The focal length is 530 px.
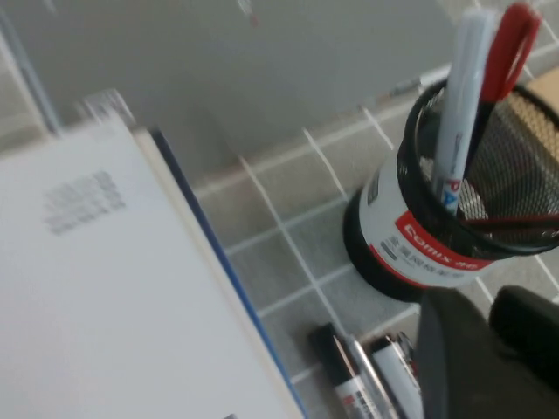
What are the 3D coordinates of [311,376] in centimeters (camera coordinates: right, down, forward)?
(2.0, 8.7, 29.0)

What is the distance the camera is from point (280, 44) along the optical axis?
0.375 metres

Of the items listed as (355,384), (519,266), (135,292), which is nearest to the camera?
(135,292)

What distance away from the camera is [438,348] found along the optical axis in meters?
0.090

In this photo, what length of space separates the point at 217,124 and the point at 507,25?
183mm

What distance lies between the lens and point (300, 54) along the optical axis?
0.375 metres

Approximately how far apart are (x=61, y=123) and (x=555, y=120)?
26.9 cm

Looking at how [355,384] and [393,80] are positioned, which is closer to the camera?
[355,384]

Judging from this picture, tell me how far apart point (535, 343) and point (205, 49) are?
1.015 feet

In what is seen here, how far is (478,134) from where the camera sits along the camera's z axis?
24.9 centimetres

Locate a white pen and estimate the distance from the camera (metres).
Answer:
[458,114], 0.224 metres

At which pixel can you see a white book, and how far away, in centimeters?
(97, 289), 23.9 centimeters

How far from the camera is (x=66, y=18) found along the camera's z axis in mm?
346

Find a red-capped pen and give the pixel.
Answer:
(511, 44)

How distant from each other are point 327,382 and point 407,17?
28.0 centimetres

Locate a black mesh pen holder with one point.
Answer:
[437,236]

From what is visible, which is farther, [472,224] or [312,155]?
[312,155]

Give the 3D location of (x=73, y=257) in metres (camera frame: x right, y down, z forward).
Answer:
(-0.091, 0.018, 0.242)

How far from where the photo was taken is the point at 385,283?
0.988 ft

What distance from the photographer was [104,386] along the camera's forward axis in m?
0.226

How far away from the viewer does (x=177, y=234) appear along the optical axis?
0.838ft
